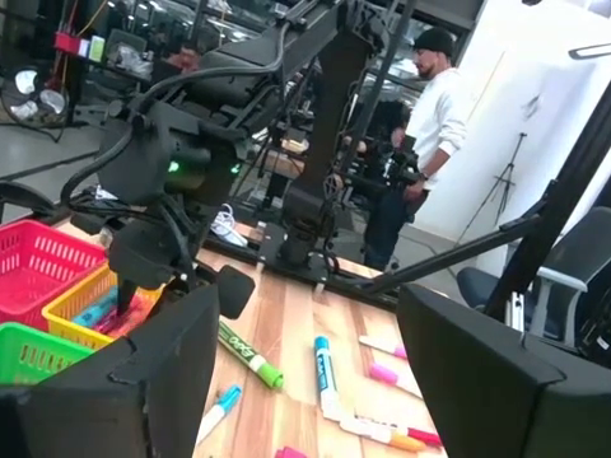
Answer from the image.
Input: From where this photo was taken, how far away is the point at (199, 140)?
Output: 325 mm or so.
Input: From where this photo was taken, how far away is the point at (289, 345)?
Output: 518 mm or so.
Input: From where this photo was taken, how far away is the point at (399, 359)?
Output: 583 mm or so.
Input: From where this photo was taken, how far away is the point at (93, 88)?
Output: 4541 mm or so.
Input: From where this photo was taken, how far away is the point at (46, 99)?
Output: 3798 mm or so.
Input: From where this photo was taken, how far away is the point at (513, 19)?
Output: 4019 mm or so.
